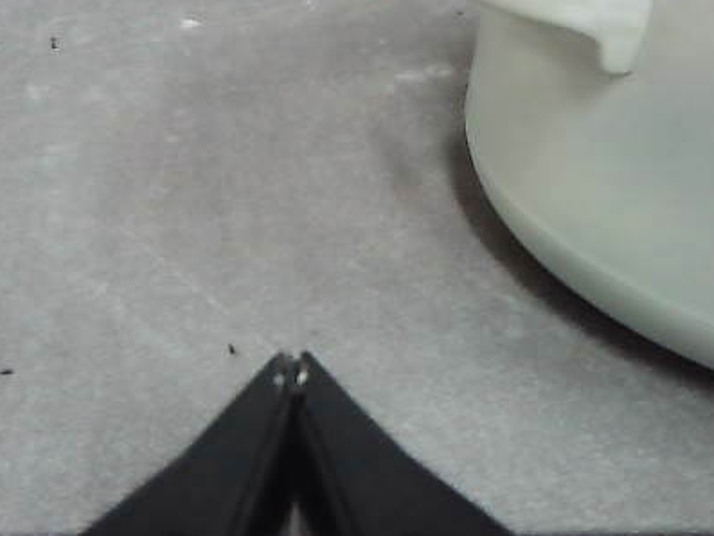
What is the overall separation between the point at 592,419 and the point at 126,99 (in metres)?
0.263

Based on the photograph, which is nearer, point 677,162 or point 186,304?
point 677,162

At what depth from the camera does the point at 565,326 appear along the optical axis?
28.2cm

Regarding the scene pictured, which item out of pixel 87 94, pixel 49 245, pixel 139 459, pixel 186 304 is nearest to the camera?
pixel 139 459

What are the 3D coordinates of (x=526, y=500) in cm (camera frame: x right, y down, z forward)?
(4.5, 6.3, 23.1)

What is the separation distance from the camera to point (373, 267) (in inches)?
11.93

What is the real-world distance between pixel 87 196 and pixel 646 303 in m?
0.215

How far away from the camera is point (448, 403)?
0.256 meters

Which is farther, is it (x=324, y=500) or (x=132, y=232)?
(x=132, y=232)

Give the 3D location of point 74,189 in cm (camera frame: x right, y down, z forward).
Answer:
(-11.8, -3.3, 33.3)

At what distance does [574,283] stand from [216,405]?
0.121 meters

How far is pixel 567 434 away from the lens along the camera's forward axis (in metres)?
0.249

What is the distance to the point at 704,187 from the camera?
0.217m

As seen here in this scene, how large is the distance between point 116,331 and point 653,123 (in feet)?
0.584

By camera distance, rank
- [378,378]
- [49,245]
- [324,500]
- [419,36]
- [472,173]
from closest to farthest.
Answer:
1. [324,500]
2. [378,378]
3. [49,245]
4. [472,173]
5. [419,36]

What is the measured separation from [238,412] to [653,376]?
192 mm

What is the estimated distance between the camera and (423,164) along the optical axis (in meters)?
0.355

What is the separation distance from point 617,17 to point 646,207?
5.4cm

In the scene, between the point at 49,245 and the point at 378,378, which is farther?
the point at 49,245

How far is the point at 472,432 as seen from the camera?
24.8 centimetres

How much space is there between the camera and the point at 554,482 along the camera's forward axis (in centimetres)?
23.6

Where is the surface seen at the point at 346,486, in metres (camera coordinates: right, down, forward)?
(-0.001, 0.023, 0.090)

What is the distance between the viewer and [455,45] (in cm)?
44.2
